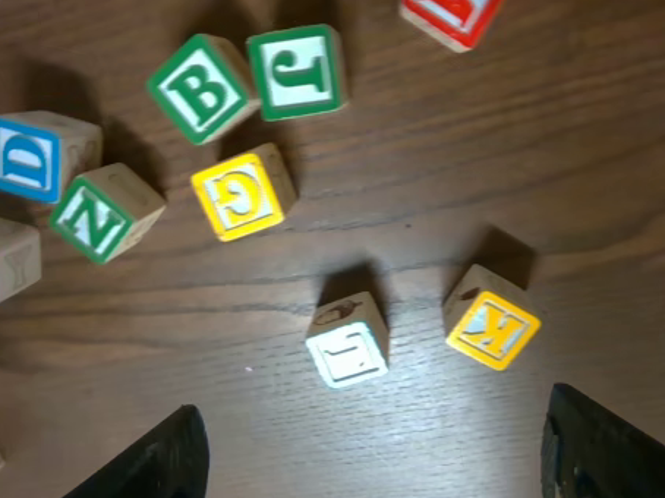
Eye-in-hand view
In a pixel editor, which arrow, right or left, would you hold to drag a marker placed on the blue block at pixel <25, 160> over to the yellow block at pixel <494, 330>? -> Right
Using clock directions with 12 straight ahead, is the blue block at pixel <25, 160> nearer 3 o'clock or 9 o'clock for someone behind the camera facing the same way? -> 9 o'clock
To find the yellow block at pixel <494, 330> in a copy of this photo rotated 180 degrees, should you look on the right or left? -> Left
